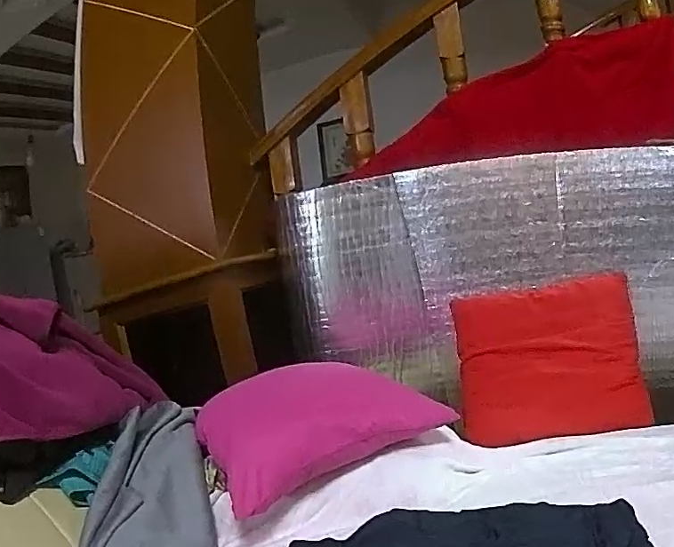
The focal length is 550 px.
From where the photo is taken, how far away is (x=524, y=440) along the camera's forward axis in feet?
3.101

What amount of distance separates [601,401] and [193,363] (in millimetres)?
874

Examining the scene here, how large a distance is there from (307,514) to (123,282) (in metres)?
0.699

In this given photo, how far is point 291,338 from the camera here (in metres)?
1.349

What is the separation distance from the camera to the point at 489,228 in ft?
3.918

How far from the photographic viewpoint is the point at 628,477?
0.688 m

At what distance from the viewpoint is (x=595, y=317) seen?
3.518 feet

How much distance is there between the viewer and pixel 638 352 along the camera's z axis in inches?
43.34

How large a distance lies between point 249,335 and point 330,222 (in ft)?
1.050

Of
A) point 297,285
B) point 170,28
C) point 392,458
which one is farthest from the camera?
point 297,285

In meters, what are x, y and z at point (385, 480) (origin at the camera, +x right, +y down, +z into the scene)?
(0.071, 0.327, 0.823)

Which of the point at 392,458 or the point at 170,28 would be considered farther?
the point at 170,28

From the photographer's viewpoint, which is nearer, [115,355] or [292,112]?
[115,355]

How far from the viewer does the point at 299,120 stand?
1.339 m

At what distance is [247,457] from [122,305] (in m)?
0.598

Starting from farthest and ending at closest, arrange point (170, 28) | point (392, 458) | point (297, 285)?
point (297, 285) → point (170, 28) → point (392, 458)

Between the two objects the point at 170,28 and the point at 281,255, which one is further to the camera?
the point at 281,255

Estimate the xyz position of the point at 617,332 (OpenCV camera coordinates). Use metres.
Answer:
(0.584, 0.108, 1.041)

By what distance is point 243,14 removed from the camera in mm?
1232

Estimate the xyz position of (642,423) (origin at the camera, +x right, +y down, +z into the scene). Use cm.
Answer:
(59.2, 27.7, 91.9)

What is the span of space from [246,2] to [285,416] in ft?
3.301

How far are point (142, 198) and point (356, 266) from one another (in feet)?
1.722

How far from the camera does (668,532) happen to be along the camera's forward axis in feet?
1.711
